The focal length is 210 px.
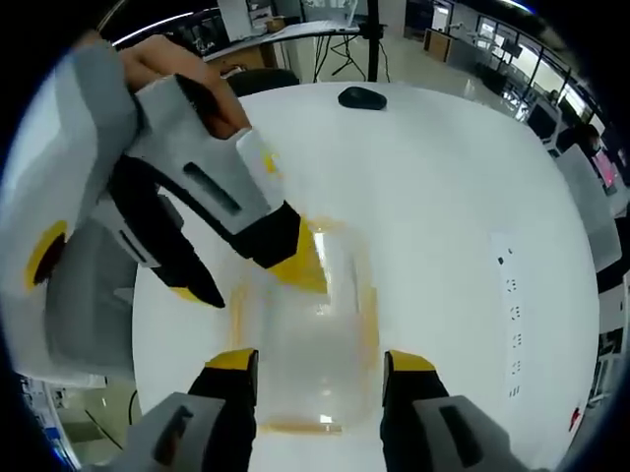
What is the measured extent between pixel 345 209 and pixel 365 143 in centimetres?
14.2

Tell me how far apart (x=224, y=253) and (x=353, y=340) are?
195 millimetres

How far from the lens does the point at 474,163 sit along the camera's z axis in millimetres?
280

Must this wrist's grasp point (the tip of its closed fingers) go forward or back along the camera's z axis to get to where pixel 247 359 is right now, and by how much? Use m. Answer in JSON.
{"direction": "back", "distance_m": 0.037}

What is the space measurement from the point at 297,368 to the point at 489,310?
258mm

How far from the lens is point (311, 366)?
20.2 centimetres

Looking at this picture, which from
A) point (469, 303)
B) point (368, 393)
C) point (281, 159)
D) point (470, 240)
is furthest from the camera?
point (281, 159)

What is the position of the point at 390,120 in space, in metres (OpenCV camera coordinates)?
(0.146, -0.256, 0.328)

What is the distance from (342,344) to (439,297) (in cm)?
12.9

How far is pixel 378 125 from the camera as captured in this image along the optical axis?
32.3 centimetres

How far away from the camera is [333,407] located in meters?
0.182

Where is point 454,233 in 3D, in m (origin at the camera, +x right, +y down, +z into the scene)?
(0.190, -0.024, 0.238)

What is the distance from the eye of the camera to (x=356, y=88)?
33.0 cm

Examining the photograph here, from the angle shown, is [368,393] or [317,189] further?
[317,189]

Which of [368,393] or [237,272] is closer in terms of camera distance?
[368,393]

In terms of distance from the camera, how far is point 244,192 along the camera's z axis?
0.063 m

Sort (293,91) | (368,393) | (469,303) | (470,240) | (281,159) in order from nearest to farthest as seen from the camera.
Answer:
(368,393) → (469,303) → (470,240) → (281,159) → (293,91)

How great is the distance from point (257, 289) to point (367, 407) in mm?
191

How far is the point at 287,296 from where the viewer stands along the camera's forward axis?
0.761 feet

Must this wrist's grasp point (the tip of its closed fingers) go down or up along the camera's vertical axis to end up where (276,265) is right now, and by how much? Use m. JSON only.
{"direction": "up", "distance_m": 0.049}

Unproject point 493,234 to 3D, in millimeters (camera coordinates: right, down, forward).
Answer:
(273, -25, 231)

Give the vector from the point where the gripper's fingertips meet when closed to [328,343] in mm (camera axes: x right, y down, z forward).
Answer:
(2, 46, 82)

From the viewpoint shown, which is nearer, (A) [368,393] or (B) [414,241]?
(A) [368,393]

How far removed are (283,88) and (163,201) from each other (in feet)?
1.609

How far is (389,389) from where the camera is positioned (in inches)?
2.67

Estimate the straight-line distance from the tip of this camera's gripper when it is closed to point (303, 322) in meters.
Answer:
0.099

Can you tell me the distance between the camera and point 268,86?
71.3 cm
